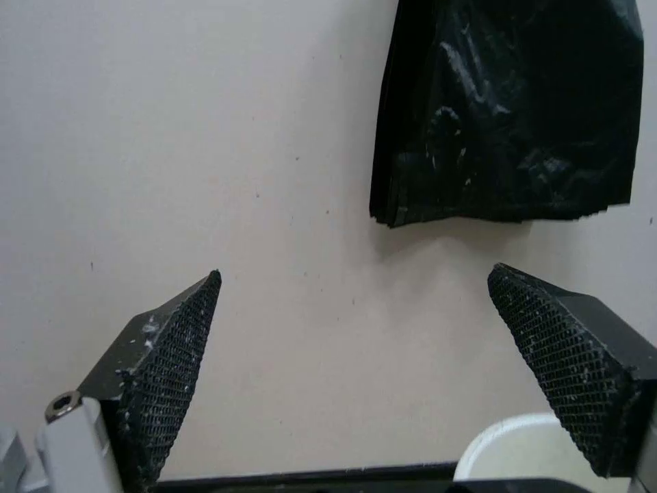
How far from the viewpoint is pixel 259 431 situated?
1.897 ft

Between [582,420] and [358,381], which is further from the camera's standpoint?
[358,381]

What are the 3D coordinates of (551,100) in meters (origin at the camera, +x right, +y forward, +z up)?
(0.285, 0.420, 0.142)

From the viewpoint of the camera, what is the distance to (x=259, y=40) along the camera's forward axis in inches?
18.74

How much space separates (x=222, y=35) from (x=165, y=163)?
0.536 ft

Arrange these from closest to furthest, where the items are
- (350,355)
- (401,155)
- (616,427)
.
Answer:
(616,427) < (401,155) < (350,355)

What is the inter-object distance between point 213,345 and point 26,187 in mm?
327

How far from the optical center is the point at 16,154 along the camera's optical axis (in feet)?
1.581

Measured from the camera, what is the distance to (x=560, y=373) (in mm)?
97

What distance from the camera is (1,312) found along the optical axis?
1.703 ft

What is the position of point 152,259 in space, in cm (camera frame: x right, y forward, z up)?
(-27.6, 52.1, -1.3)

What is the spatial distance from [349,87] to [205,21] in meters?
0.215

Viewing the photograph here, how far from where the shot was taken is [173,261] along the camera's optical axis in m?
0.524

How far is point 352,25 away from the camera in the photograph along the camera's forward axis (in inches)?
18.84

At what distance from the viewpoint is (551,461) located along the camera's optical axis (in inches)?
12.28

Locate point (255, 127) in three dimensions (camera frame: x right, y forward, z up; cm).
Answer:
(-10.8, 49.7, 13.6)

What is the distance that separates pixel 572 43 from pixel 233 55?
439 mm

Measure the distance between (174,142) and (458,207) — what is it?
42.4 cm

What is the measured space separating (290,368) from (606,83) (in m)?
0.527

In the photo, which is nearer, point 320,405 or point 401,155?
point 401,155

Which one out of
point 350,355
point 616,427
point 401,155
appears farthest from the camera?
point 350,355

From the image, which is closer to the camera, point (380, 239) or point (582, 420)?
point (582, 420)

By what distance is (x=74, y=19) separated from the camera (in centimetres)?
45.7
